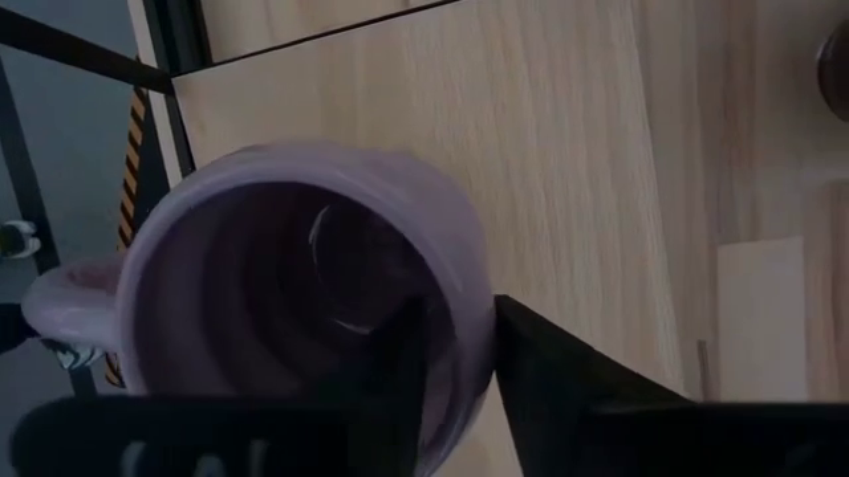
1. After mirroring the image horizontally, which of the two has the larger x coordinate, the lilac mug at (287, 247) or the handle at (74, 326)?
The handle
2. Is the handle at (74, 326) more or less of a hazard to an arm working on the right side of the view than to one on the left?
Less
